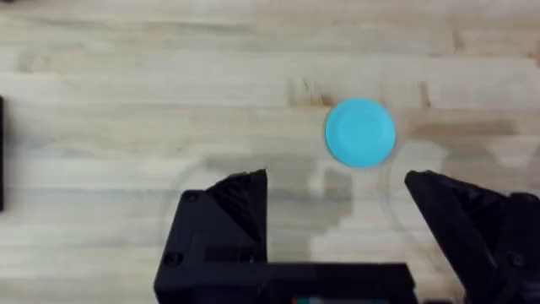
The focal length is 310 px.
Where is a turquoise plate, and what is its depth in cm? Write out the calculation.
Location: (359, 133)
Opposite edges: (324, 133), (395, 133)
Size in the image = 395 - 324 = 71 px
Actual size ≈ 11.6 cm
Distance from the camera = focal length · actual size / size in the image = 310 · 11.6 / 71 = 50.6 cm
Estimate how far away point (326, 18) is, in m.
0.516
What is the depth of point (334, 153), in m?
0.496
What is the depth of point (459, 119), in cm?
51.5
